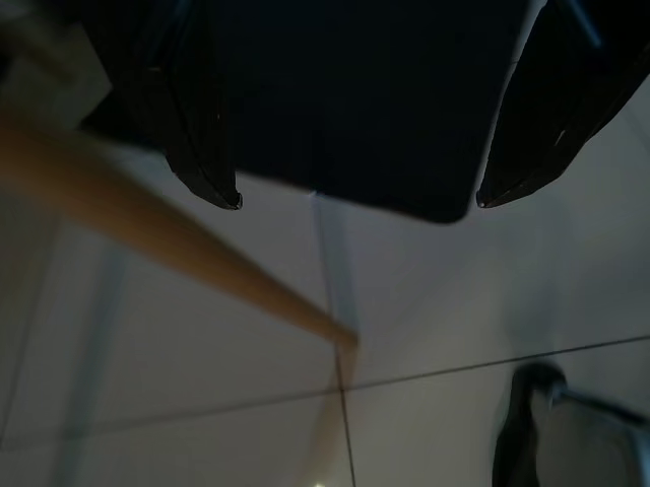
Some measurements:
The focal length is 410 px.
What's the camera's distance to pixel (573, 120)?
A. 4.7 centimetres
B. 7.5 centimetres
B
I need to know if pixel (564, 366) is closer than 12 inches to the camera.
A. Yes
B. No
B
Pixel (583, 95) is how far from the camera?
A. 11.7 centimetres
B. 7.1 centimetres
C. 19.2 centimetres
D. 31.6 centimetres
B
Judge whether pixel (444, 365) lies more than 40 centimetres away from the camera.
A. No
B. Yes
B
